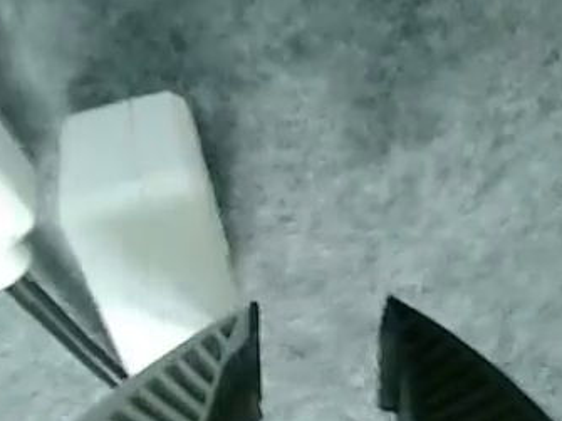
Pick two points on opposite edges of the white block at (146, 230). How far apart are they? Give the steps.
Actual size ≈ 2.2 cm
Edge pixels: (70, 252), (219, 211)
Apparent size = √((219 − 70)² + (252 − 211)²) = 155 px
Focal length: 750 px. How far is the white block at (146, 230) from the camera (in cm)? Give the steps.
Distance = focal length × actual size / apparent size = 750 × 2.2 / 155 = 10.6 cm
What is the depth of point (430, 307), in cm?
16.9
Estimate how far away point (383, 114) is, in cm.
14.4
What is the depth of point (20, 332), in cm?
15.0
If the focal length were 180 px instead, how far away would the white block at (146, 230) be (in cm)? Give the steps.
Distance = focal length × actual size / apparent size = 180 × 2.2 / 155 = 2.6 cm
